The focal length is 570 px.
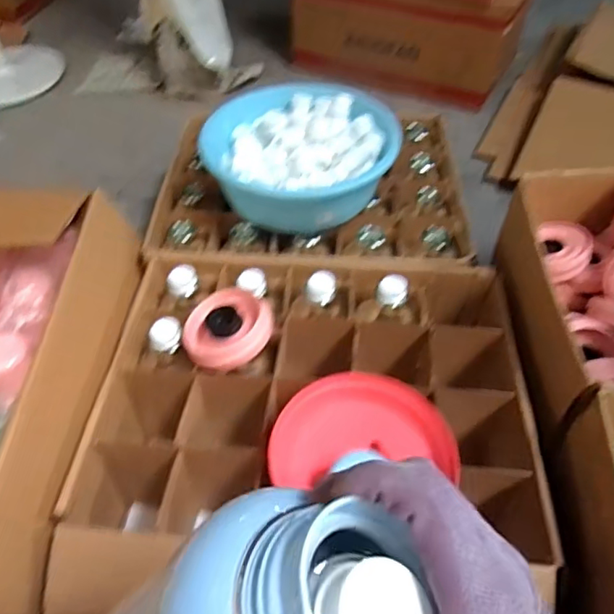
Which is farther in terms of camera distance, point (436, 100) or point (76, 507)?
point (436, 100)

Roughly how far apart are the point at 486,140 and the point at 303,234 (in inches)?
36.58

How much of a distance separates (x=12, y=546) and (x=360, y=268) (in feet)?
2.149

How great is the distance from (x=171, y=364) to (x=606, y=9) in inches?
78.58

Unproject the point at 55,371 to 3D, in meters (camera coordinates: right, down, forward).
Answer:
(-0.355, 0.090, 0.790)

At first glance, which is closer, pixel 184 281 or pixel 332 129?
pixel 184 281

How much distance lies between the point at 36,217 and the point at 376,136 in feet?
2.413

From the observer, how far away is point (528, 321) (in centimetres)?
87.5

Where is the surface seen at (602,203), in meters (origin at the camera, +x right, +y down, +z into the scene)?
(0.544, -0.192, 1.062)

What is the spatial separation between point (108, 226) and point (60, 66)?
53.84 inches

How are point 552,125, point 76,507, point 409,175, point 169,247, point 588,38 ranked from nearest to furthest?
point 76,507 → point 169,247 → point 409,175 → point 552,125 → point 588,38

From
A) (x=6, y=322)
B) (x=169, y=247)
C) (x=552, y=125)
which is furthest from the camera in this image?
(x=552, y=125)

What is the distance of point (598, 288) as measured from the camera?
1.012 m

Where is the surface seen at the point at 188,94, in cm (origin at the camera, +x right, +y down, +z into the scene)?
(-40.2, -72.1, 189.0)

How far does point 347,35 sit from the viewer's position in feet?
6.133

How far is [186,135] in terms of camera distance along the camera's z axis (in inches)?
50.20

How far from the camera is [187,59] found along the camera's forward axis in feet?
5.886

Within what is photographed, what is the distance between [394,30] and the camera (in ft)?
5.961

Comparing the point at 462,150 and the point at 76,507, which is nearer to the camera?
the point at 76,507

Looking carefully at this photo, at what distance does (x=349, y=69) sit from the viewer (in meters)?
1.944

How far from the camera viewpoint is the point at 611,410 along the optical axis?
0.701 meters

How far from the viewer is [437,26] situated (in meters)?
1.765

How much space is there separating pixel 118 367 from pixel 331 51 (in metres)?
1.480
